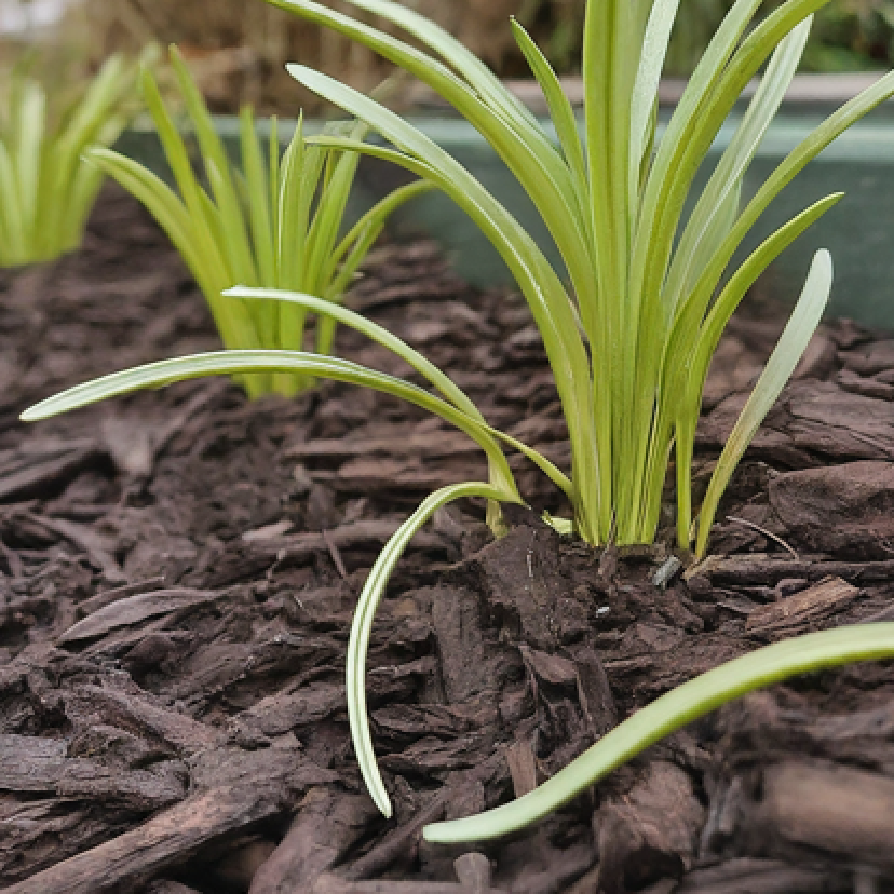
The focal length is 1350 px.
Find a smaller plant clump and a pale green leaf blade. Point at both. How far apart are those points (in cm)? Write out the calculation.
Smaller plant clump: pixel (255, 225), depth ≈ 58.6 cm
Pale green leaf blade: pixel (368, 625), depth ≈ 37.6 cm
Gap in the image plane ≈ 14.7 cm
Depth gap = 58.6 - 37.6 = 21.0 cm
Distance = √(gap in the image plane² + depth gap²) = √(14.7² + 21.0²) = 25.6 cm
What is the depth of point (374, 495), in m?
0.517
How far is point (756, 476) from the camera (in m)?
0.450
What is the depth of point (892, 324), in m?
0.535
